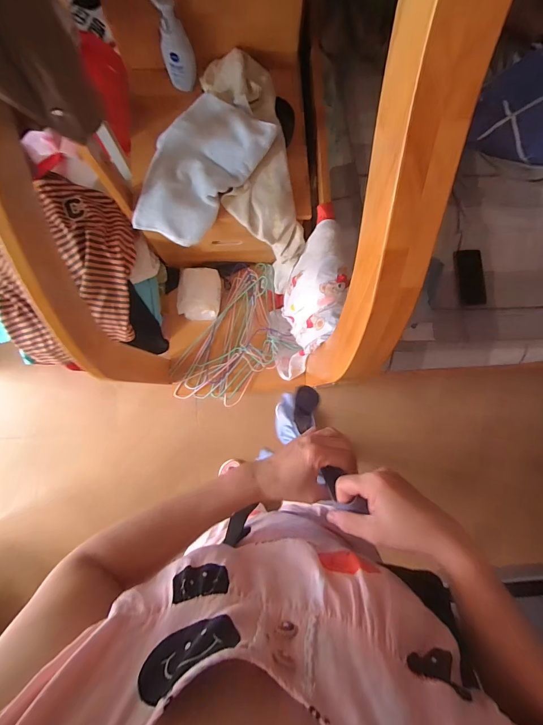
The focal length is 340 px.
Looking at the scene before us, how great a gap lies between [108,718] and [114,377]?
0.523 metres

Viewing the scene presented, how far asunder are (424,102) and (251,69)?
62.1 cm

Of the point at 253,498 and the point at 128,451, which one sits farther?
the point at 128,451

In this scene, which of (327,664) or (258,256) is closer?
(327,664)

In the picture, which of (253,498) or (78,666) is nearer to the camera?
(78,666)

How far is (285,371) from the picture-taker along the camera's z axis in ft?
3.246

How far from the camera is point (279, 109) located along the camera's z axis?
2.356 feet

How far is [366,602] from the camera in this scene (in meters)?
0.262

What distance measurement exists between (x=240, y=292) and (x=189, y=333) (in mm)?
196

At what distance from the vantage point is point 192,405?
4.161ft

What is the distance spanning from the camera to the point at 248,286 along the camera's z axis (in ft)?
3.233

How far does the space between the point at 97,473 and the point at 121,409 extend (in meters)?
0.259

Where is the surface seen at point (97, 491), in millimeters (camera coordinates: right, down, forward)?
(-658, 487, 1274)

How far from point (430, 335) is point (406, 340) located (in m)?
0.067

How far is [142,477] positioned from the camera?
129.8 centimetres

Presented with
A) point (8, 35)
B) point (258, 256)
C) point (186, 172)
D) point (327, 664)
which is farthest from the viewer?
point (258, 256)

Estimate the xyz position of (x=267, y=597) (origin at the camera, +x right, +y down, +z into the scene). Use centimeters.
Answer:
(-0.3, 19.5, 28.0)

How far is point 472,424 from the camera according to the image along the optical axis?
140.4 cm

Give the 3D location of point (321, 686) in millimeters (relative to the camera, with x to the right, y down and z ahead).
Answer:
(30, 194, 203)

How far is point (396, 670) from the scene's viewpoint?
0.217 meters

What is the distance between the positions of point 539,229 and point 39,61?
1.200 m

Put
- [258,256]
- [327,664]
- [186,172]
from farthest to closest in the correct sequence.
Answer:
1. [258,256]
2. [186,172]
3. [327,664]

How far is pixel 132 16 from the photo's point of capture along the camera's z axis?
64.1 cm
